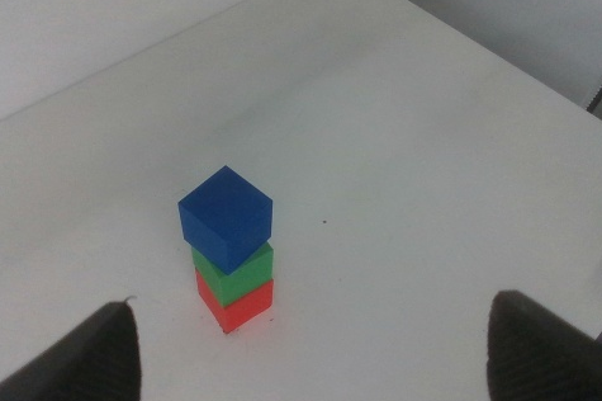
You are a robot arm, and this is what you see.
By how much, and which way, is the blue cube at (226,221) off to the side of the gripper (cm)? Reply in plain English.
The left/right gap between the gripper fingers and the blue cube at (226,221) measures 5.3cm left.
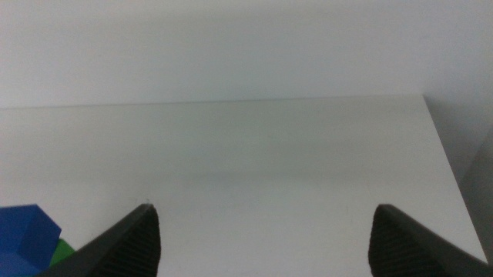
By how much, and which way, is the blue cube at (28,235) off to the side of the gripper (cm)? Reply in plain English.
The left/right gap between the gripper fingers and the blue cube at (28,235) measures 21.0cm left.
